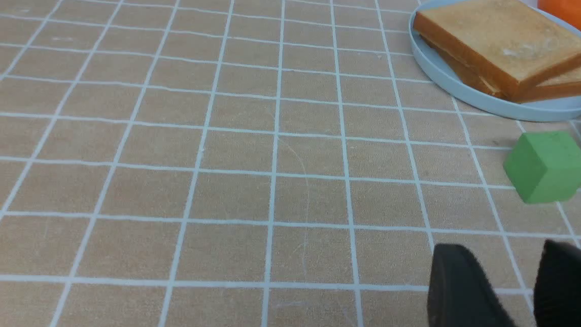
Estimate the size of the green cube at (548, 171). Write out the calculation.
Actual size ≈ 5.3 cm
Edges: (521, 135), (569, 198)
Apparent size = √((569 − 521)² + (198 − 135)²) = 79 px
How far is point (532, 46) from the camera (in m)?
0.375
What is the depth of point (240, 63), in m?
0.360
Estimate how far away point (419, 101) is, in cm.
36.1
